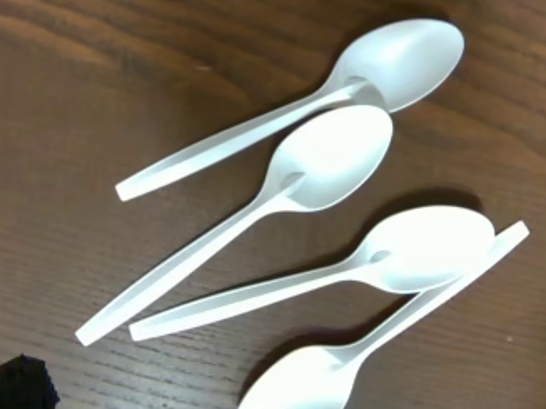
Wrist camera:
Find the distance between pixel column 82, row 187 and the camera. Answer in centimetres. 24.6 centimetres
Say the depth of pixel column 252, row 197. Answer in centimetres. 25.0 centimetres
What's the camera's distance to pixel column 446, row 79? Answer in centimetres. 25.5 centimetres
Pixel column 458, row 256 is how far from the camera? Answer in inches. 9.6 inches
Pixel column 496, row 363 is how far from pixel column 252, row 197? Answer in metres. 0.143 metres
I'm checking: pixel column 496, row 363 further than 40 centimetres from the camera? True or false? false
